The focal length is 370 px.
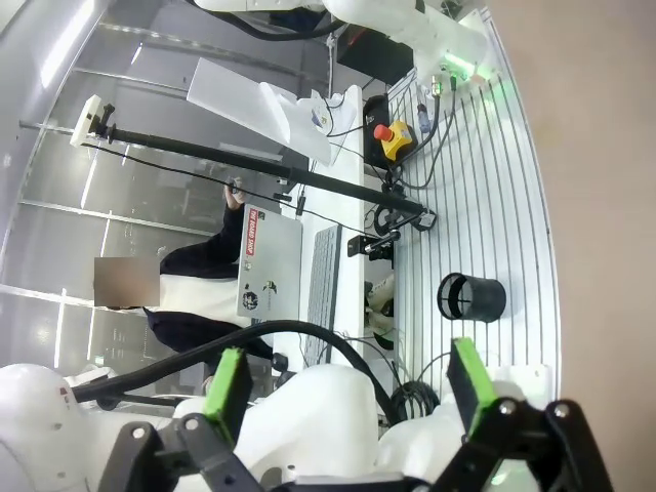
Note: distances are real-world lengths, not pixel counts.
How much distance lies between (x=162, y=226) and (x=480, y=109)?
2.25 m

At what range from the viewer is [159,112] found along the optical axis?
252.9 cm

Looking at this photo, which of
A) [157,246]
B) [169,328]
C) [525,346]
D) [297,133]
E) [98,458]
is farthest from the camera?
[157,246]

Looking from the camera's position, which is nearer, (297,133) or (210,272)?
(297,133)

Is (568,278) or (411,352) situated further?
(411,352)

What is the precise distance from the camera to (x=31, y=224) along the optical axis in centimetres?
189.6

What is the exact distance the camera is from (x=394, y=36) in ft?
2.19

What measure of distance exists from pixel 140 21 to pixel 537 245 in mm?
3532

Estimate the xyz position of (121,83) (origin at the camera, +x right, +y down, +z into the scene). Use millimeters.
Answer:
(-1642, -1341, 2400)

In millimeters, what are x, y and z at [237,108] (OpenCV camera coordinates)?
(-204, -324, 771)

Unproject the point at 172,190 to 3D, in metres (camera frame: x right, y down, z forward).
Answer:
(-1.118, -0.447, 2.473)

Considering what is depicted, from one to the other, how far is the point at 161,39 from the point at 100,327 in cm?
242.8

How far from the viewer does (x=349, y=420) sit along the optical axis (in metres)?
0.36

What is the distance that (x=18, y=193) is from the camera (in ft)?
6.12

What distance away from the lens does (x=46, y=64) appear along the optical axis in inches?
76.34

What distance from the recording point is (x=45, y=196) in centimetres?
197.5

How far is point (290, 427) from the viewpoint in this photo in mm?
351

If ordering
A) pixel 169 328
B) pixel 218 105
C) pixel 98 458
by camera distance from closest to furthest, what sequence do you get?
pixel 98 458
pixel 218 105
pixel 169 328

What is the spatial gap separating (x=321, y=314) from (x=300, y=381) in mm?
561

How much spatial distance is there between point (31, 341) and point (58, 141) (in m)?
1.40

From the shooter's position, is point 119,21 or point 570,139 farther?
point 119,21

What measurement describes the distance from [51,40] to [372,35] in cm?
237.8

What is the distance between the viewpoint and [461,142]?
29.11 inches
